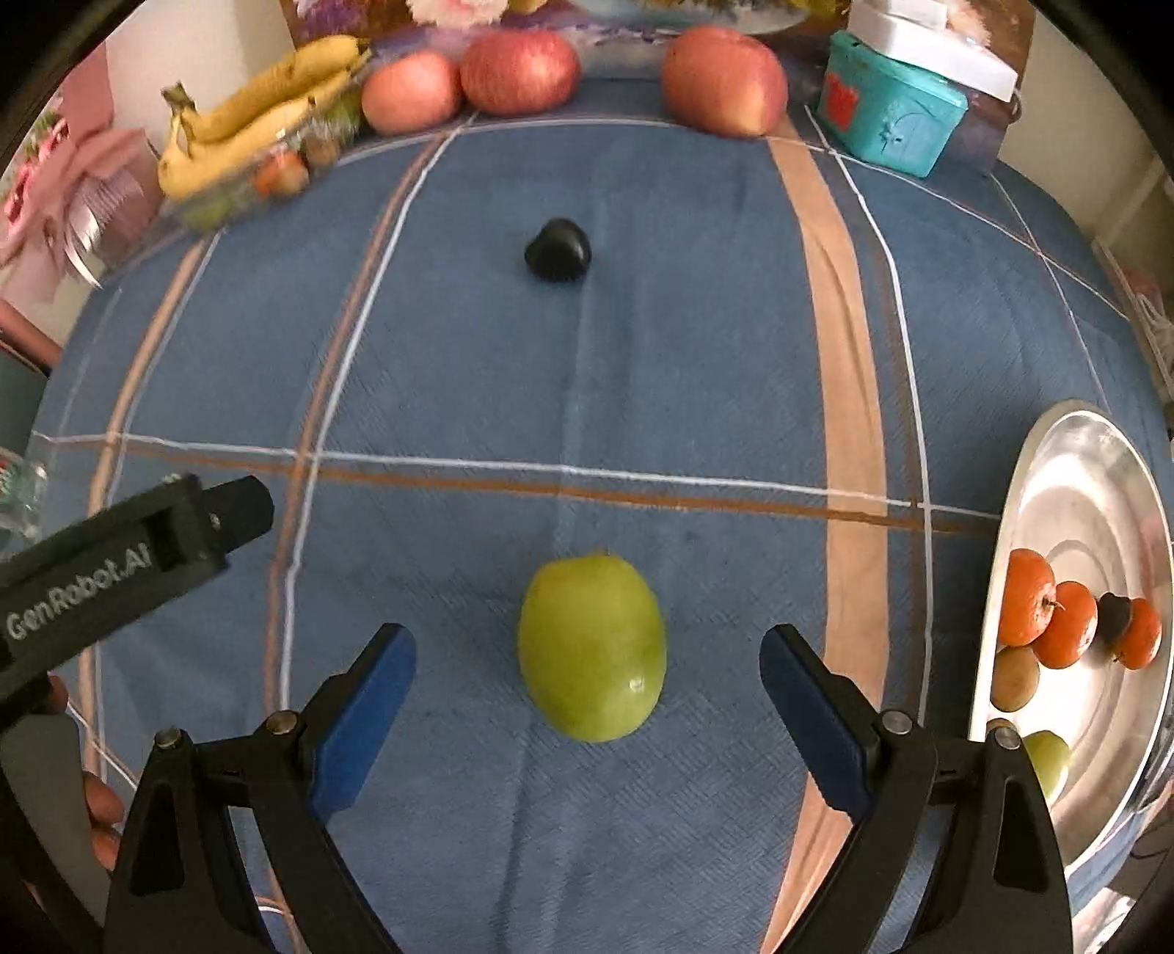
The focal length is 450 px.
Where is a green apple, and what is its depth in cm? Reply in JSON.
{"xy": [593, 650], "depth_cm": 10.2}
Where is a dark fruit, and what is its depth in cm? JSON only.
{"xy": [560, 249], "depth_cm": 15.3}
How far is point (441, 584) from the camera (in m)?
0.142
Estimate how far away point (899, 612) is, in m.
0.126
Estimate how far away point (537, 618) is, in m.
0.110
